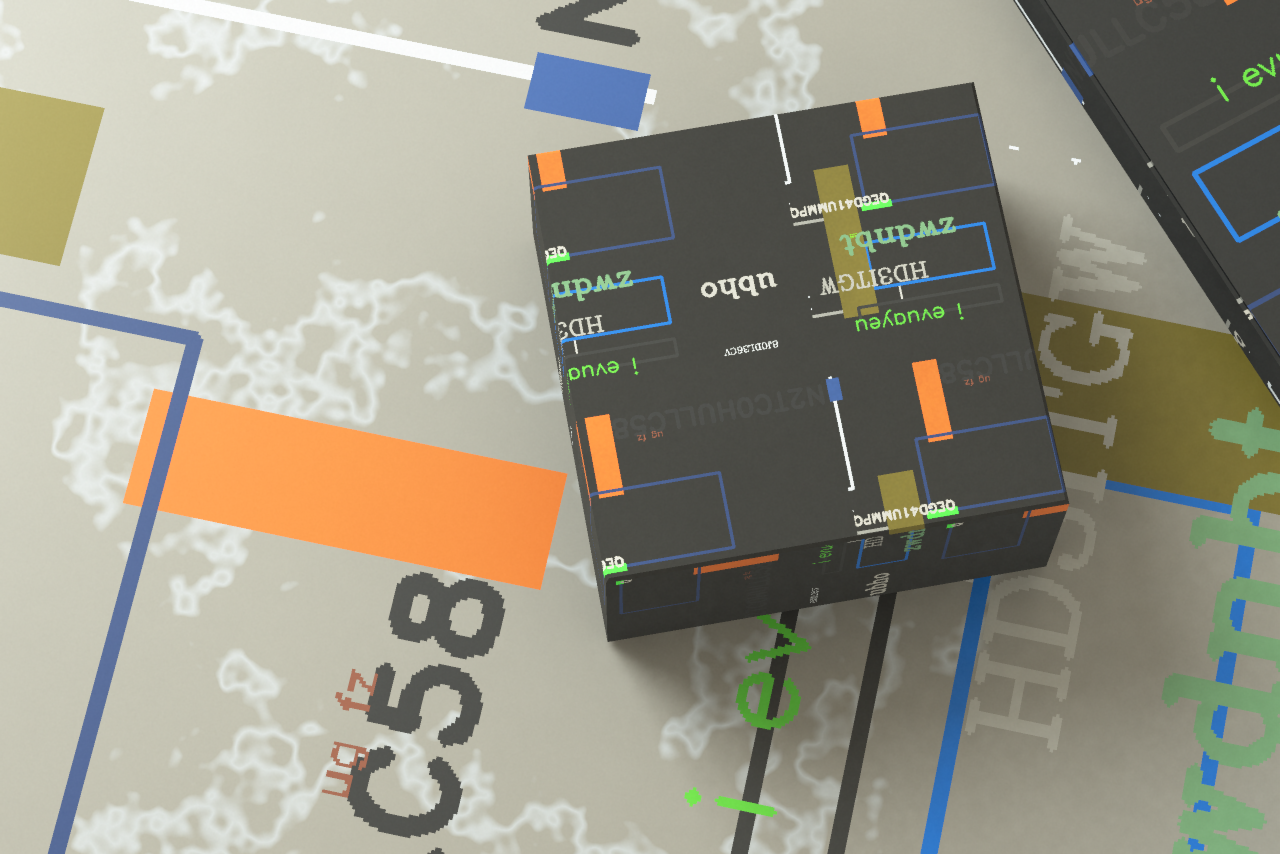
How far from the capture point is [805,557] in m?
0.786

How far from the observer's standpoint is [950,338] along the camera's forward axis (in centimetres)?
79.4

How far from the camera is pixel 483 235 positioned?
2.800 feet

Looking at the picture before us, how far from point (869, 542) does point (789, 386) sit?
38 millimetres

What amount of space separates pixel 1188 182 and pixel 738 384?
0.124m

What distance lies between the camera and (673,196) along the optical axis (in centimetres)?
80.4

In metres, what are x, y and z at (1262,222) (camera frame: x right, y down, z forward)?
(0.141, -0.046, 0.836)

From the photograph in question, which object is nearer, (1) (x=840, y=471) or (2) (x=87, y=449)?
(1) (x=840, y=471)

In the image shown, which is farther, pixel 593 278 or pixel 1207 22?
pixel 1207 22

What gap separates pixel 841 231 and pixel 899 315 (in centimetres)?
2.3

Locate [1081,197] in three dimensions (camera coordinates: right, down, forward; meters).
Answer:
(0.102, -0.053, 0.857)

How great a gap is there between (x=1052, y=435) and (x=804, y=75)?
0.126 meters

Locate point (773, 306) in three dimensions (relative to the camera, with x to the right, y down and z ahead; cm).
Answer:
(2.9, -2.6, 79.6)

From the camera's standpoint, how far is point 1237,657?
0.821 metres

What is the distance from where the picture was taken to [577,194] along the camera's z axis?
2.639 feet

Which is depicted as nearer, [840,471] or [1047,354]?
[840,471]

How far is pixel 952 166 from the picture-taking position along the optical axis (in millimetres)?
807

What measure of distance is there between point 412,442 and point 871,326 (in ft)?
0.370

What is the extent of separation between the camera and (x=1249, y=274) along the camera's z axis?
32.76 inches

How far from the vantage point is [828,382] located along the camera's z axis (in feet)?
2.594

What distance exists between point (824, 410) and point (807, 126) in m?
0.066
